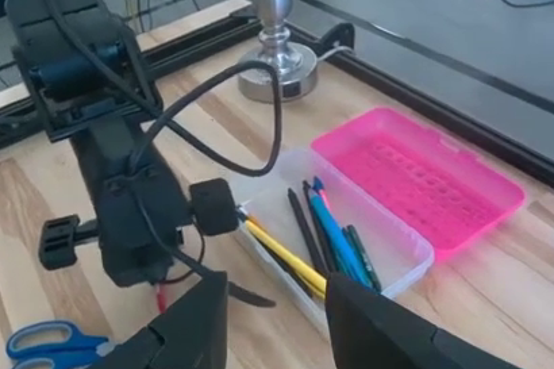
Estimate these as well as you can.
> How far must I translate sideways so my jaws align with the yellow pencil near (308, 273)? Round it. Say it as you would aloud.
right: six centimetres
> Would the gripper still be short of the yellow pencil near (308, 273) after advancing 55 centimetres in the direction it points? Write 1 for yes and 0 for no.
0
